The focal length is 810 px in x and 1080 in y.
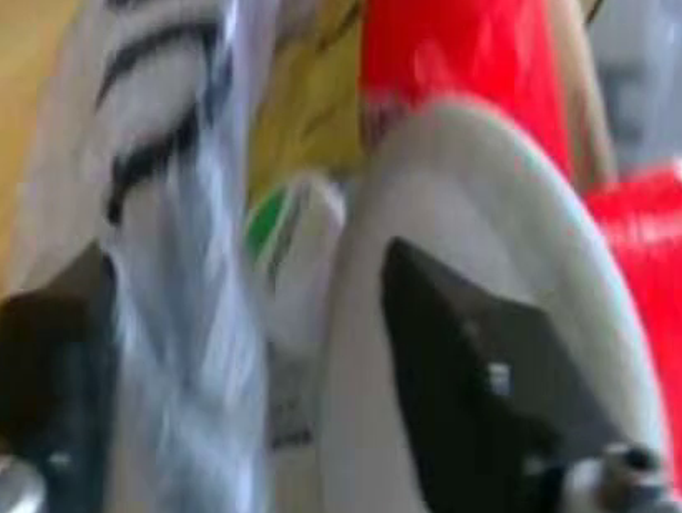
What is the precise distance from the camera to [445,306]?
0.10 metres

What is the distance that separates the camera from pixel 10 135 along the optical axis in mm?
314

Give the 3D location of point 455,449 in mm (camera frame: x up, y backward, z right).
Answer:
(-18, -102, 13)

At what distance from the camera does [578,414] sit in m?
0.09

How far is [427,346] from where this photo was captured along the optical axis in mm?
109

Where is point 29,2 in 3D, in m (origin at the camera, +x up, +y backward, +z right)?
(0.086, -0.347, -0.139)

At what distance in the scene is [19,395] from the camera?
3.35 inches

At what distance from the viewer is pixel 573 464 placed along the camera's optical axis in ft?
0.28

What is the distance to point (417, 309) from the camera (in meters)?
0.11

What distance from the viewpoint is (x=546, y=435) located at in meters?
0.09

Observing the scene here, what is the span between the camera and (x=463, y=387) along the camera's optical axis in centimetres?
10.0
